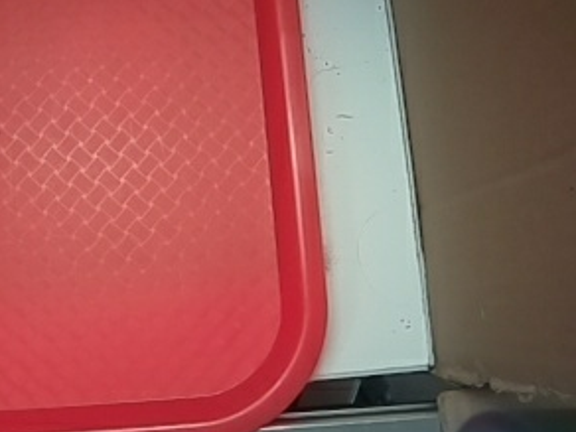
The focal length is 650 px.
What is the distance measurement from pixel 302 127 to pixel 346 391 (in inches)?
4.90

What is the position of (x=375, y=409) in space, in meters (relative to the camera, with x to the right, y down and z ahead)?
(0.041, 0.090, 0.309)

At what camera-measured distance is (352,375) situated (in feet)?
1.00

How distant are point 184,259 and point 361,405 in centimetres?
10.8

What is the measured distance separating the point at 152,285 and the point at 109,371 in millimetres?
44

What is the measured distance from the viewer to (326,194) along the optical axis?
1.036 feet

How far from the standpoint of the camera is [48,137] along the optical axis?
29.3 cm

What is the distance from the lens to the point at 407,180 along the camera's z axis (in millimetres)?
326

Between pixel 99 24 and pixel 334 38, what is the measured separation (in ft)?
0.37

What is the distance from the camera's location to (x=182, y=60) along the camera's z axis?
308 mm

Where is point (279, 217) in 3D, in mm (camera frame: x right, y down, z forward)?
(-4, 1, 303)

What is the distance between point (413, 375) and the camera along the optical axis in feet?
1.02

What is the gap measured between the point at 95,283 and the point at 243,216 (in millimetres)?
75

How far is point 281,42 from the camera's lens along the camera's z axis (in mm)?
308

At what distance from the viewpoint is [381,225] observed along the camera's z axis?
0.32 meters

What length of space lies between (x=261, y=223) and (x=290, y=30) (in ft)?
0.30

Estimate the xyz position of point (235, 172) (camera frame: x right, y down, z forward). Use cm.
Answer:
(-2.4, -2.0, 30.6)

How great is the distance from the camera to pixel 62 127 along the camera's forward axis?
11.60 inches
